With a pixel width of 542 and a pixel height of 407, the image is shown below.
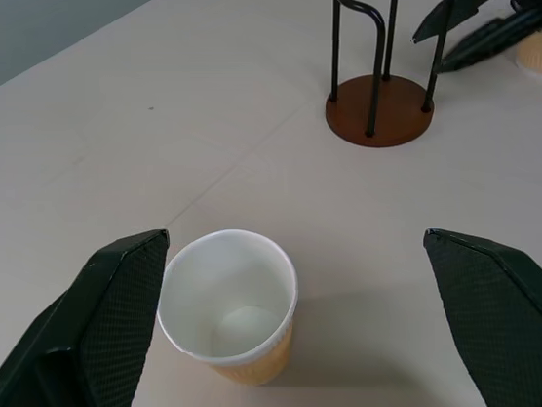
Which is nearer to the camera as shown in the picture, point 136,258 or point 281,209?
point 136,258

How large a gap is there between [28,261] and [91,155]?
0.133 m

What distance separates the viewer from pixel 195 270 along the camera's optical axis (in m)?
0.225

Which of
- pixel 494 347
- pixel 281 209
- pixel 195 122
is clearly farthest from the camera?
pixel 195 122

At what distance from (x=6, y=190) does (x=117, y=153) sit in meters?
0.126

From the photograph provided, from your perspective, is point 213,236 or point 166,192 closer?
point 213,236

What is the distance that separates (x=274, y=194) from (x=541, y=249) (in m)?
0.205

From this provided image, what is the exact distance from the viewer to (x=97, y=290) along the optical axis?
0.215 ft

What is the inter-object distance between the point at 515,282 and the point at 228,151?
13.29 inches

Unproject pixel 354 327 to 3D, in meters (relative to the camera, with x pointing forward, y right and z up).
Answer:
(0.263, 0.057, -0.085)

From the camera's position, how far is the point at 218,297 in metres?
0.256

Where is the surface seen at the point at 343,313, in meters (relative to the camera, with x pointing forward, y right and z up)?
(0.270, 0.051, -0.078)

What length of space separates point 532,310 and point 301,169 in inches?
11.83

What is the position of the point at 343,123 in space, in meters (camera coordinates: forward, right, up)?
(0.380, 0.070, 0.078)

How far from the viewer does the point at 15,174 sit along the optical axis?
1.365 feet

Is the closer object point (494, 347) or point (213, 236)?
point (494, 347)

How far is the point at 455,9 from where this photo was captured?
319 mm

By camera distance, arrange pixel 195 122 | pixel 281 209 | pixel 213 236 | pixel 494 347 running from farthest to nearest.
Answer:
pixel 195 122
pixel 281 209
pixel 213 236
pixel 494 347

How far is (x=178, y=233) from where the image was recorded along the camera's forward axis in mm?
336

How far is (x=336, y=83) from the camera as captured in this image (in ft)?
1.291

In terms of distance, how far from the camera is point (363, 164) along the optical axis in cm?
35.3

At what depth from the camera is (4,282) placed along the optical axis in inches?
12.89

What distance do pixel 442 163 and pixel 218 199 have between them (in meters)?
0.199
